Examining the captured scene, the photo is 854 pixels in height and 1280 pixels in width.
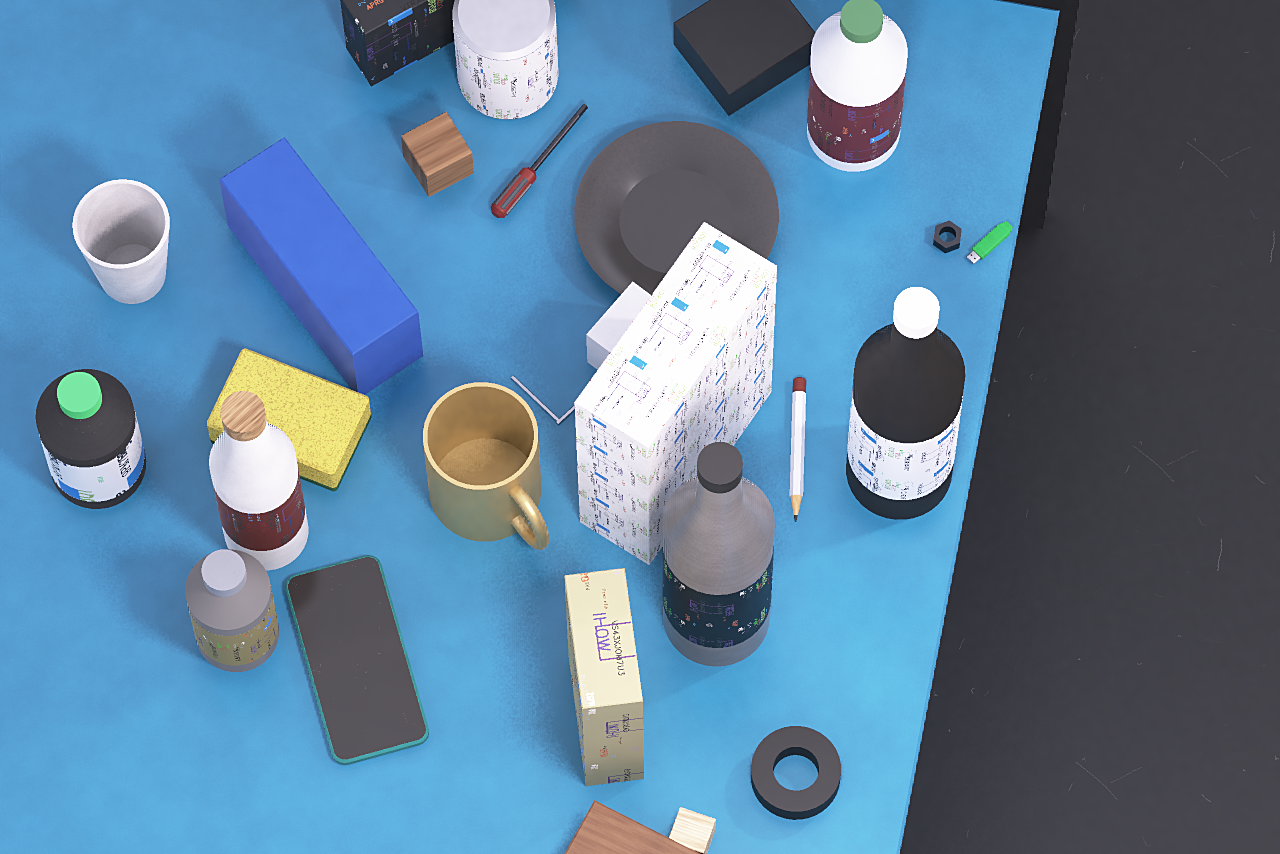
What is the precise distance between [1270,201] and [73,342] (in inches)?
48.27

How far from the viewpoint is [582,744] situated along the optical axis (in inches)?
148.48

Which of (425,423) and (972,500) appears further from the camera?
(972,500)

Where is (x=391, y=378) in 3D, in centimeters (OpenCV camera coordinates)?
(-17.9, -3.5, 393.8)

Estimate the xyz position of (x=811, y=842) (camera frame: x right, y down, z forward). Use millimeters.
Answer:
(119, 289, 3810)

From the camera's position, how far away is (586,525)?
3.894m

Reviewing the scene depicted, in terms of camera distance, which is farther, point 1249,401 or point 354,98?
point 1249,401

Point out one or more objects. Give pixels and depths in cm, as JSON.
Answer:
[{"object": "sponge", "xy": [301, 414], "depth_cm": 388.9}, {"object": "pencil", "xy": [797, 443], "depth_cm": 390.8}]

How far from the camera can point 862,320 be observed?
395.3 cm

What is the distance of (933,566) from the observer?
3884mm

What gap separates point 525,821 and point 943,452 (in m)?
0.388

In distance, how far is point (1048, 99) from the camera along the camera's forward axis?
4463 mm

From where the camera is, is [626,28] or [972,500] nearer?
[626,28]

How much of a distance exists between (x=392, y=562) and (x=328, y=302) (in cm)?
19.0

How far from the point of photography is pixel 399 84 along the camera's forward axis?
4.023 m

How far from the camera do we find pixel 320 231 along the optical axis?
3.888 metres

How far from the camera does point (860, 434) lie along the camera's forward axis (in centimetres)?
378.8

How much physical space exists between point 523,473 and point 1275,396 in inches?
41.26
